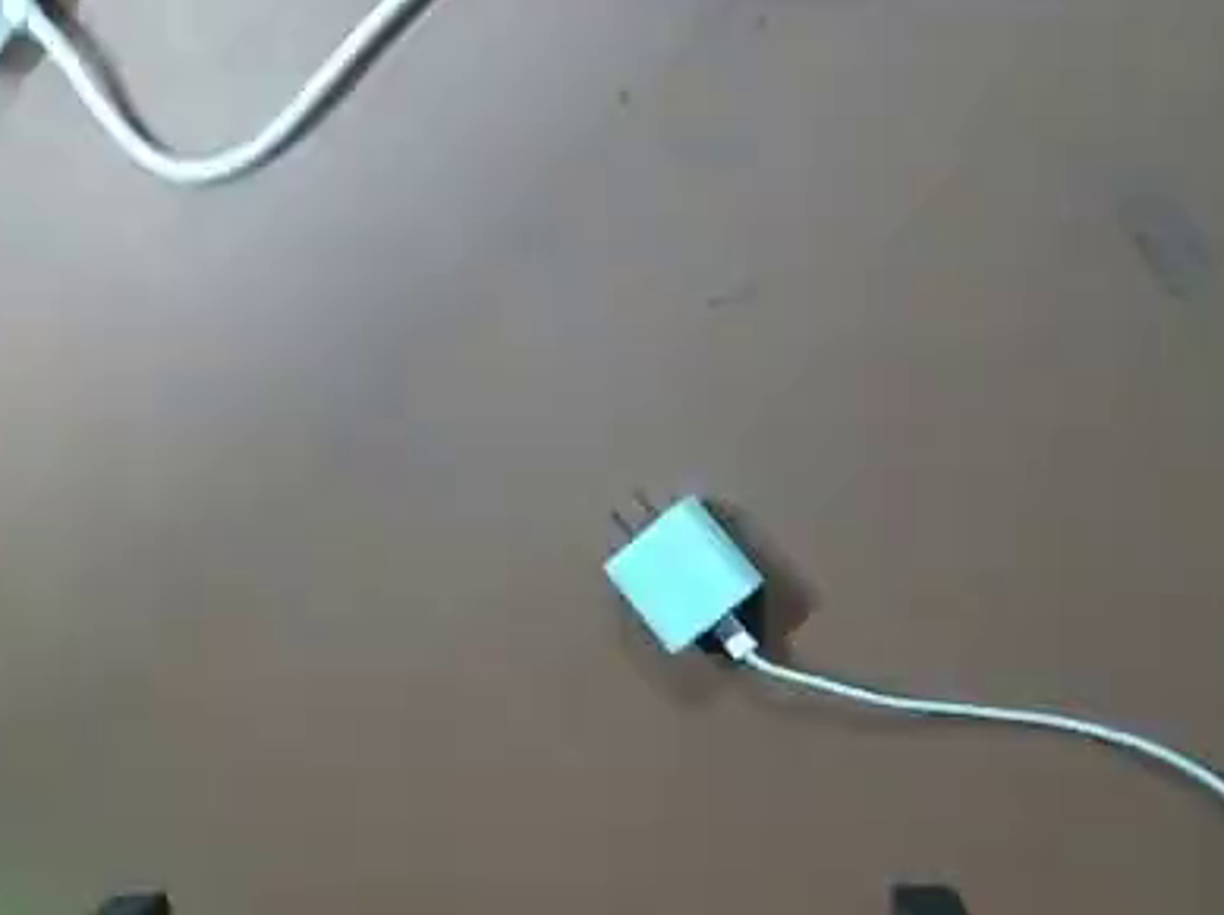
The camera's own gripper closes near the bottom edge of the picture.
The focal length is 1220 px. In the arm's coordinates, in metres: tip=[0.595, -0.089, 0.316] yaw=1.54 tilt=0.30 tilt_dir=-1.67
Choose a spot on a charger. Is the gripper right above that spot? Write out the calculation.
Charger: at (687, 567)
Going straight down, the gripper lands at: (836, 541)
Error right in the image ≈ -0.050 m
Error up in the image ≈ -0.007 m
Image right, in the arm's axes = (cos(yaw), sin(yaw)) = (cos(1.54), sin(1.54)) = (0.031, 1.000)
Image up, in the arm's axes = (-sin(yaw), cos(yaw)) = (-1.000, 0.031)
Move = error right × image right + error up × image up = -0.050 × (0.031, 1.000) + (-0.007) × (-1.000, 0.031) = (0.005, -0.050) m
Goal = tip + move = (0.595, -0.089) + (0.005, -0.050) = (0.600, -0.139) m
Distance to move = √(0.005² + (-0.050)²) = 0.050 m
Lined up (within 0.02 m)? 0.050 ≥ 0.02, so no
